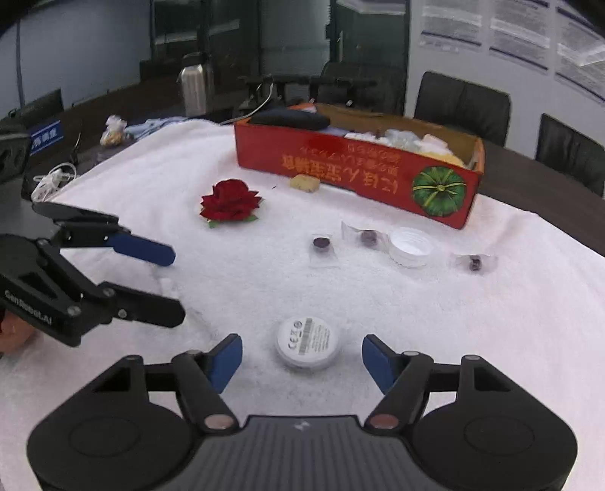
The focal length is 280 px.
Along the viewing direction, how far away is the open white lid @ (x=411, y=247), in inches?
9.0

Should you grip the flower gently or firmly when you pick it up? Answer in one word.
Gently

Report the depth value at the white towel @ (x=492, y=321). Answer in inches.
7.2

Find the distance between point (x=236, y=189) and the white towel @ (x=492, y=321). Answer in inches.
10.5

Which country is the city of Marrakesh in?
Morocco

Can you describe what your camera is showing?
A table covered with a white cloth holds a red box, a flower, some small wrapped items and round white objects, with a gripper in front and black chairs behind.

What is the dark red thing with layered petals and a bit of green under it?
It is a red flower that looks like a rose.

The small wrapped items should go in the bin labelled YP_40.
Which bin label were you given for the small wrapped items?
The small wrapped items go in the bin labelled YP_40.

